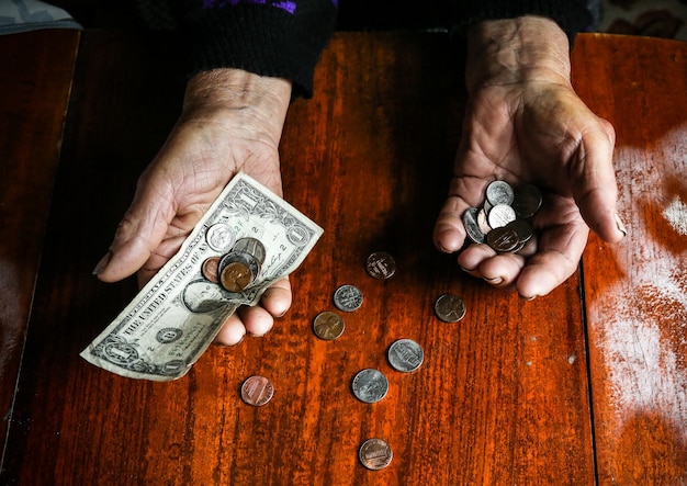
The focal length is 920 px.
Q1. Set the gripper width for the pile of coins at (504,216): how wide is it? (Unit: inches) Tell me briefly.
A1. Roughly 1.9 in.

Q2. Looking at this picture, how long is the worn dollar banknote? (Unit: inches) Tell me briefly.
A2. My estimate is 5.6 in.

Q3. how far the pile of coins at (504,216) from the worn dollar banknote at (202,295)
(Unit: inches) Tell me briefly.
A3. They're about 7.1 in apart.

